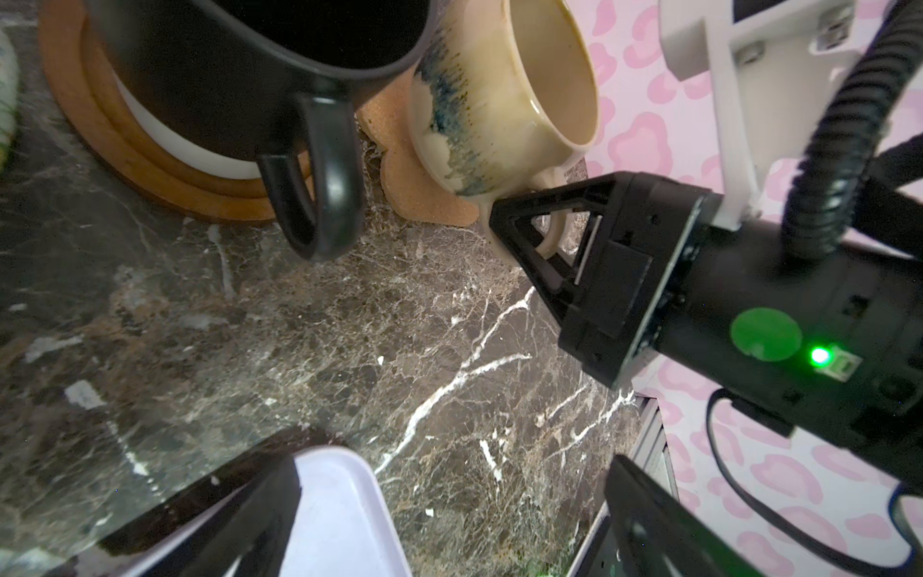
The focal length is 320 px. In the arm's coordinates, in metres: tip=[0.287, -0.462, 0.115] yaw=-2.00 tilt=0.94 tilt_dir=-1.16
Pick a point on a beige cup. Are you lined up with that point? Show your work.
Beige cup: at (499, 100)
Where the gripper would land if lowered straight down: (312, 420)
Offset right in the picture ≈ 0.033 m
Offset up in the picture ≈ 0.134 m
Picture right, in the arm's axes = (cos(yaw), sin(yaw)) = (cos(-2.00), sin(-2.00)) = (-0.416, -0.909)
Picture up, in the arm's axes = (-sin(yaw), cos(yaw)) = (0.909, -0.416)
Move = offset right × picture right + offset up × picture up = 0.033 × (-0.416, -0.909) + 0.134 × (0.909, -0.416) = (0.108, -0.086) m
Target = tip + move = (0.287, -0.462) + (0.108, -0.086) = (0.395, -0.548) m
Distance to move = √(0.108² + (-0.086)²) = 0.138 m
Lined up (within 0.02 m)? 0.138 ≥ 0.02, so no
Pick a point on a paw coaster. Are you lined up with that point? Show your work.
Paw coaster: at (415, 174)
Where the gripper would land if lowered straight down: (312, 420)
Offset right in the picture ≈ 0.053 m
Offset up in the picture ≈ 0.143 m
Picture right, in the arm's axes = (cos(yaw), sin(yaw)) = (cos(-2.00), sin(-2.00)) = (-0.416, -0.909)
Picture up, in the arm's axes = (-sin(yaw), cos(yaw)) = (0.909, -0.416)
Move = offset right × picture right + offset up × picture up = 0.053 × (-0.416, -0.909) + 0.143 × (0.909, -0.416) = (0.108, -0.108) m
Target = tip + move = (0.287, -0.462) + (0.108, -0.108) = (0.395, -0.570) m
Distance to move = √(0.108² + (-0.108)²) = 0.153 m
Lined up (within 0.02 m)? 0.153 ≥ 0.02, so no
